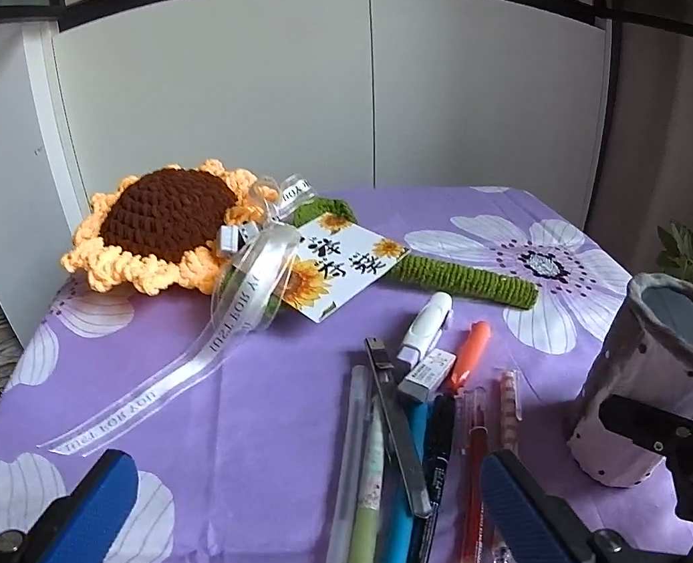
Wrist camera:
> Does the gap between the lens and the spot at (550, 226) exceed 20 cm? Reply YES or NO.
YES
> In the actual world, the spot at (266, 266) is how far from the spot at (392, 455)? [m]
0.144 m
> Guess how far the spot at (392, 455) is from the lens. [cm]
Its depth is about 19.1 cm.
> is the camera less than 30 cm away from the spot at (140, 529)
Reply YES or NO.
YES
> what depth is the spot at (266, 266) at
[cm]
That's 26.6 cm.
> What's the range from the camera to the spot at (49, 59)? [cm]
It's about 46.0 cm away.
